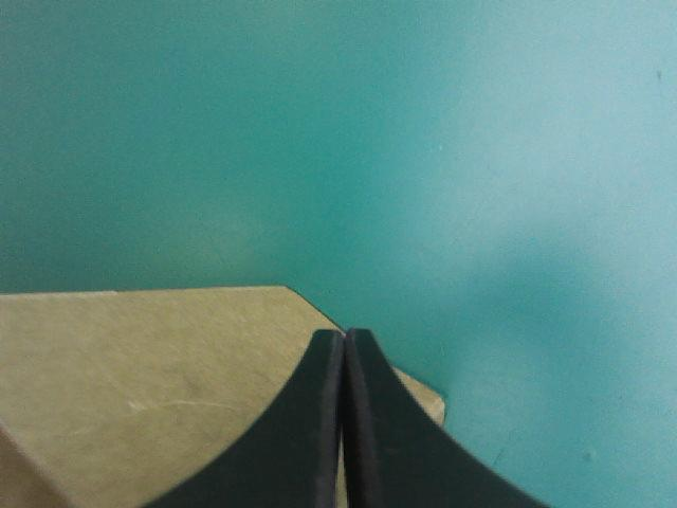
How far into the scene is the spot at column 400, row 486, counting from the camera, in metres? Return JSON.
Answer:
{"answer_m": 0.064}
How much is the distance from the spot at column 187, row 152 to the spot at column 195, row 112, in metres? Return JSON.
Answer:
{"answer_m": 0.025}
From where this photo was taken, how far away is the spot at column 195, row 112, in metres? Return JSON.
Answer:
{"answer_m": 0.323}
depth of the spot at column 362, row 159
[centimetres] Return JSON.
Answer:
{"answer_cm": 28.2}
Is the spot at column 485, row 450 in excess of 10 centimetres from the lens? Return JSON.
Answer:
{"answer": true}
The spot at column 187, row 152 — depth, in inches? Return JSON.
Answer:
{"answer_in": 12.7}
